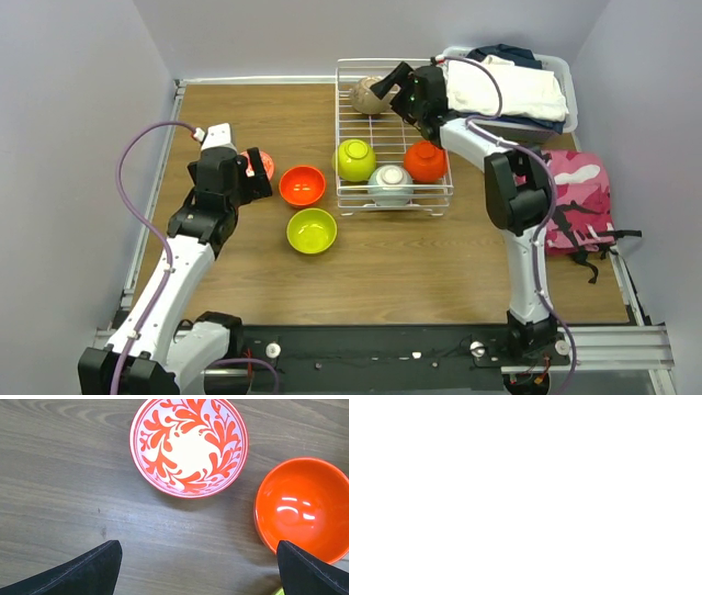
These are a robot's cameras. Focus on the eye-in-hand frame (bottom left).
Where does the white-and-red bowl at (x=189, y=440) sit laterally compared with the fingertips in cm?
left by 1.7 cm
